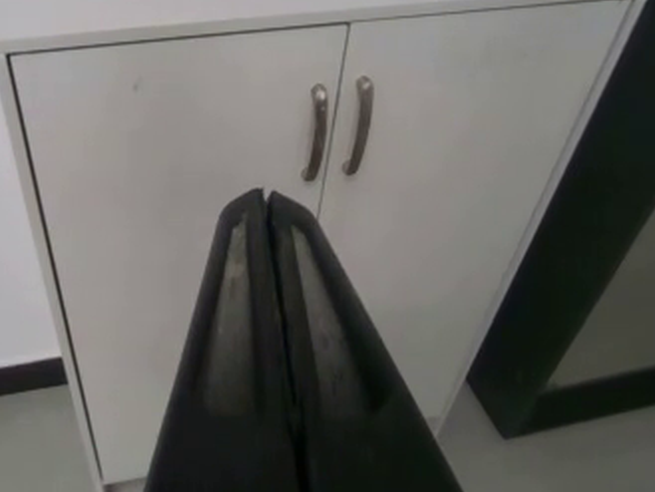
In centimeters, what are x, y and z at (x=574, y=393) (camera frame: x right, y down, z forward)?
(40.6, 24.7, 118.5)

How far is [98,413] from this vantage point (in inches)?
29.07

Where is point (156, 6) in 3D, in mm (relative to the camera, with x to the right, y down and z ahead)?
(-129, -181, 477)

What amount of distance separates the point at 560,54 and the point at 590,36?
29 mm

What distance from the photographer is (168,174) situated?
0.545 metres

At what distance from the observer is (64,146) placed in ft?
1.582

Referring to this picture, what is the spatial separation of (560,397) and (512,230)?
1.624ft

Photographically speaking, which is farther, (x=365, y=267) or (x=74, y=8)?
(x=365, y=267)

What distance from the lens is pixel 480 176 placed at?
0.713 m

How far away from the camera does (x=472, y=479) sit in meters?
1.188

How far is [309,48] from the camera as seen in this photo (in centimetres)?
52.1

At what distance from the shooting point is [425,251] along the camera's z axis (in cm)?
77.0

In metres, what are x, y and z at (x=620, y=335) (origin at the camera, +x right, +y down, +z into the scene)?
(0.439, 0.137, 1.089)

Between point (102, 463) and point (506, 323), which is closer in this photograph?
point (102, 463)

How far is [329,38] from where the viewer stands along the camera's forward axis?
522mm

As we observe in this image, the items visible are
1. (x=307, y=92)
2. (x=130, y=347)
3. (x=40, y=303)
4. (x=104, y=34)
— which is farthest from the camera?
(x=40, y=303)

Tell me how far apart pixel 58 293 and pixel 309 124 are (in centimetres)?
27.7

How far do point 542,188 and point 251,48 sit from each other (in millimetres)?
405

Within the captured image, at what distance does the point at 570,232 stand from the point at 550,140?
12.39 inches

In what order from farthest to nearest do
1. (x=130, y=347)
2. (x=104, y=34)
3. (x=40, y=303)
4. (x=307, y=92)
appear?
1. (x=40, y=303)
2. (x=130, y=347)
3. (x=307, y=92)
4. (x=104, y=34)

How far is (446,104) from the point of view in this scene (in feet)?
2.046

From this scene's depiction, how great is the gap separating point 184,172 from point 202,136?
0.122ft

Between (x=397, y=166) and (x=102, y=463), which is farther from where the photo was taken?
(x=102, y=463)
